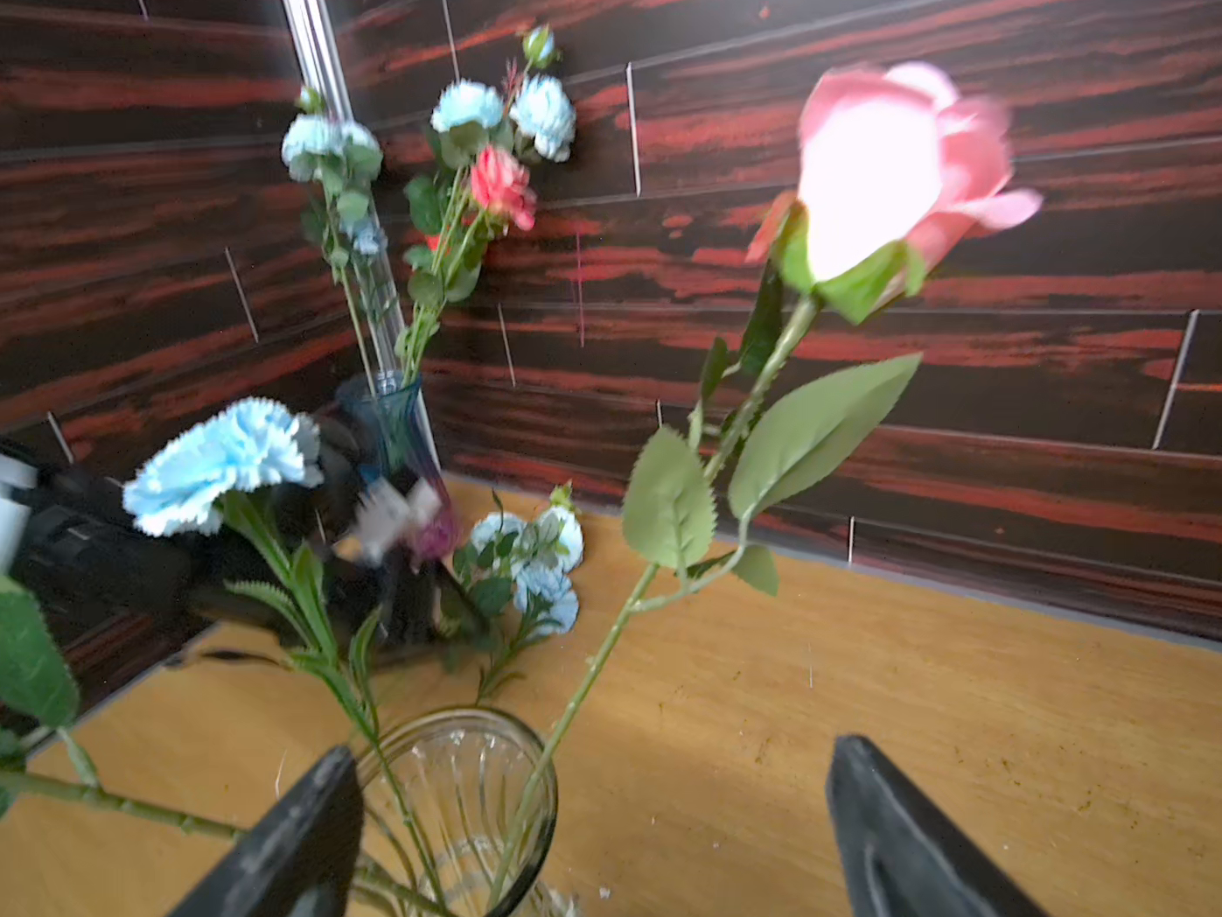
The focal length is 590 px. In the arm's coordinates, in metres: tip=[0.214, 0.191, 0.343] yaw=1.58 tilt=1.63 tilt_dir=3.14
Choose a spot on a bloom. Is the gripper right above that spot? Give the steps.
Bloom: pixel (902, 148)
Going straight down, the gripper lands: below the image
Offset right in the image: about 0.093 m
Offset up in the image: about 0.102 m
Image right, in the arm's axes = (cos(yaw), sin(yaw)) = (cos(1.58), sin(1.58)) = (-0.009, 1.000)
Image up, in the arm's axes = (-sin(yaw), cos(yaw)) = (-1.000, -0.009)
Move = offset right * image right + offset up * image up = 0.093 * (-0.009, 1.000) + 0.102 * (-1.000, -0.009) = (-0.103, 0.092) m
New position = tip + move = (0.214, 0.191) + (-0.103, 0.092) = (0.111, 0.283) m
Length of the move = sqrt((-0.103)^2 + 0.092^2) = 0.138 m
Lined up (within 0.02 m)? 0.138 >= 0.02, so no
